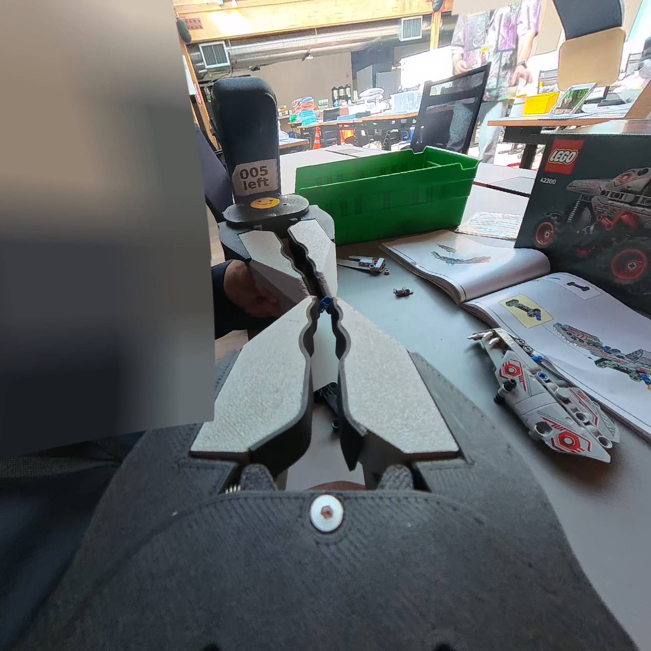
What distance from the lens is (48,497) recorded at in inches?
6.87

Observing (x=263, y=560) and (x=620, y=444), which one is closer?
(x=263, y=560)

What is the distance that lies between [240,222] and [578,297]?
33.1cm

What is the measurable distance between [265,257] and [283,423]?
0.136m

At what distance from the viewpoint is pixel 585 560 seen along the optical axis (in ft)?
0.444

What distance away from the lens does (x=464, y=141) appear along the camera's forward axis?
4.468 ft

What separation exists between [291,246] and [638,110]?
18.06 inches

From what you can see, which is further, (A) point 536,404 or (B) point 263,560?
(A) point 536,404

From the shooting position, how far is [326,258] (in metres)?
0.179

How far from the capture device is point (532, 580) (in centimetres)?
4.2

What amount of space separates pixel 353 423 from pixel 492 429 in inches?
1.40

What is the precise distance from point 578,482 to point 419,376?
6.33 inches

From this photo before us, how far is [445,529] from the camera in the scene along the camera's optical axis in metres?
0.048

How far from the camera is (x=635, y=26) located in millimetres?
3691

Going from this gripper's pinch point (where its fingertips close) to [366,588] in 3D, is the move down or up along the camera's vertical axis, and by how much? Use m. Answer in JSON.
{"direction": "down", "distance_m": 0.054}

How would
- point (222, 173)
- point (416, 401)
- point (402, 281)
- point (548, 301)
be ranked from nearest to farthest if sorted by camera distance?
point (416, 401), point (548, 301), point (402, 281), point (222, 173)

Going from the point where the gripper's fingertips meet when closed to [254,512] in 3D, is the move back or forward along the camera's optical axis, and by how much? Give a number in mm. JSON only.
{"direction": "back", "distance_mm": 103}

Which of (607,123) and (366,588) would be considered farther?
(607,123)

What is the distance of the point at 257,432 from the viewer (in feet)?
0.223

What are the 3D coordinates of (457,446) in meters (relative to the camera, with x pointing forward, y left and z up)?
(0.065, -0.032, -0.029)

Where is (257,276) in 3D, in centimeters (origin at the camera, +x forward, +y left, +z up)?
(18.4, 4.6, 3.3)

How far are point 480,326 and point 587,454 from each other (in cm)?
14.0

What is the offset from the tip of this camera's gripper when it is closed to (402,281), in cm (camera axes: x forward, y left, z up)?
(21.1, -10.3, 4.5)

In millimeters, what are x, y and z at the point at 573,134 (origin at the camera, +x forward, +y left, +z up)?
(268, -243, 187)

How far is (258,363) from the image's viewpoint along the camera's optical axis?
90 millimetres

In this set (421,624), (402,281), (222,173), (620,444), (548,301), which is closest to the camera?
(421,624)

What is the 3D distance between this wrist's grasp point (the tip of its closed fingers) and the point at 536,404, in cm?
16.0
